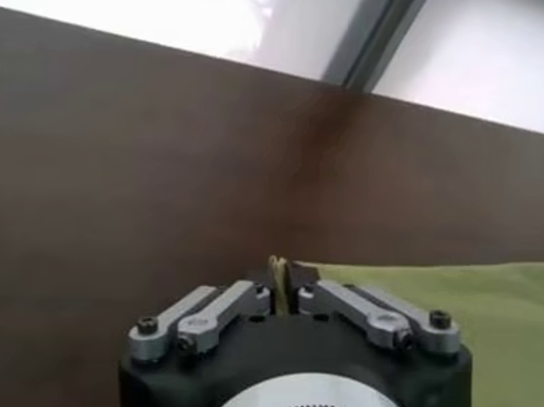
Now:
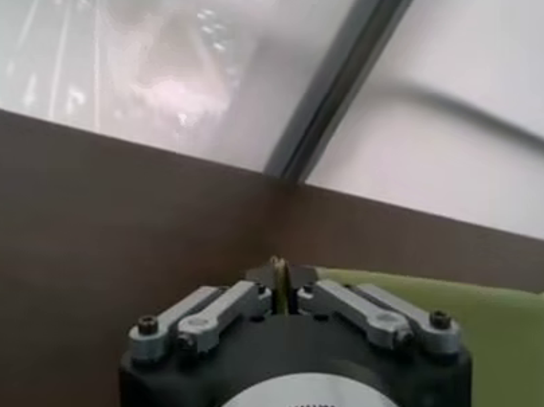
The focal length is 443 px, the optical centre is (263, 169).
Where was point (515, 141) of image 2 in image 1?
out of view
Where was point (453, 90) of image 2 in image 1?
out of view
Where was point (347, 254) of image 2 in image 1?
[446, 182]
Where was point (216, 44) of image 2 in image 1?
out of view
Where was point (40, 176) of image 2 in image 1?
[32, 86]
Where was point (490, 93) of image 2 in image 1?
out of view
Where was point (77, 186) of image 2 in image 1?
[84, 98]
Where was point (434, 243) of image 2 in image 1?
out of view
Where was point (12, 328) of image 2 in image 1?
out of view
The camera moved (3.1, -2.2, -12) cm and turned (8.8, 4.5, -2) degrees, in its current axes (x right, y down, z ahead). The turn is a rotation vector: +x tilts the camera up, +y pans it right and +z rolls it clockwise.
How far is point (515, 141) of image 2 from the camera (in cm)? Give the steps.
In image 1: out of view, so can't triangulate
Estimated depth ≈ 99.2 cm
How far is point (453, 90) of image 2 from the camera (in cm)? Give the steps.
In image 1: out of view, so can't triangulate
Estimated depth ≈ 85.1 cm
